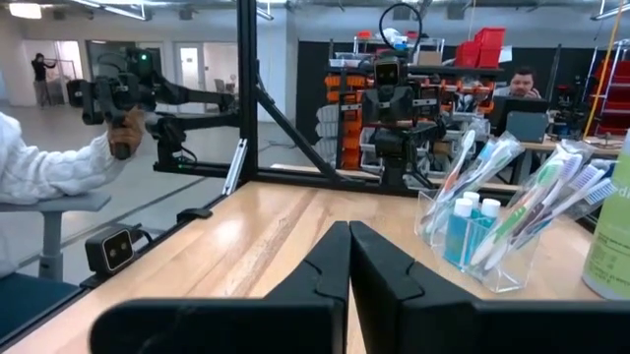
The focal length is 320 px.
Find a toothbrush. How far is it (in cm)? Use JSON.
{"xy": [547, 175], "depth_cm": 35.6}
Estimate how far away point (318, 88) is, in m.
4.58
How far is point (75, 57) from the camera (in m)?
4.39
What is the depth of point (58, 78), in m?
4.41
